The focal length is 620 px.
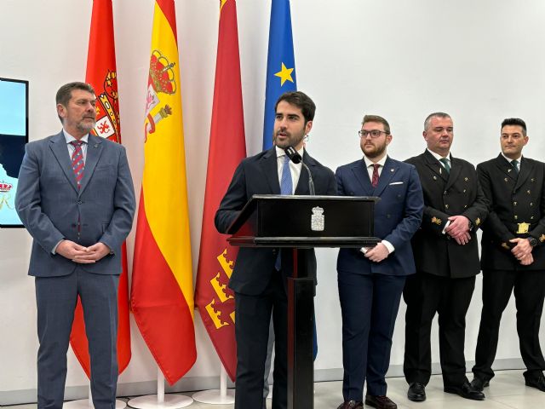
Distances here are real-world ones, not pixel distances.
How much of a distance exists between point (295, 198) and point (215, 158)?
2.02 metres

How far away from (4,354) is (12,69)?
5.49 feet

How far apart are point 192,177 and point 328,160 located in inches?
39.9

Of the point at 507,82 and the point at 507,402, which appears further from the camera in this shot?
the point at 507,82

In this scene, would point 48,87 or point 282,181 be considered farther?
point 48,87

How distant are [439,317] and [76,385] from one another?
232 centimetres

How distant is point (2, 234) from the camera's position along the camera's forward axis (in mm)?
3639

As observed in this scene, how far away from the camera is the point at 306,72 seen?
14.3 feet

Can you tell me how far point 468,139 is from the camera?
4848mm

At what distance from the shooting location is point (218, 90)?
151 inches

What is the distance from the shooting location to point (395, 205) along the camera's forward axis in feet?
11.8

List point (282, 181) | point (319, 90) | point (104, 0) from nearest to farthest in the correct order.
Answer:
point (282, 181)
point (104, 0)
point (319, 90)

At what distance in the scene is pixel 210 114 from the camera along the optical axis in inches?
161

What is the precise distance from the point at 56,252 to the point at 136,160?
120 cm

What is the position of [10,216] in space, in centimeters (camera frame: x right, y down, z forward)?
(-147, 7, 348)

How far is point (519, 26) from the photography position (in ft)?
16.3

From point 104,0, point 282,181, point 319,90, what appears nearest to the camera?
point 282,181

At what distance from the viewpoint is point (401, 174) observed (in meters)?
3.64

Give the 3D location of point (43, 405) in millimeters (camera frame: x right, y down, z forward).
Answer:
(-1038, 907, 2807)

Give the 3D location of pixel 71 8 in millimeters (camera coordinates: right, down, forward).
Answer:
(-1230, -1204, 3805)

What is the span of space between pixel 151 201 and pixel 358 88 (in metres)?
1.82

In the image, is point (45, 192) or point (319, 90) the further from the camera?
point (319, 90)

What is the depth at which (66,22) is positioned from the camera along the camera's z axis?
3789mm
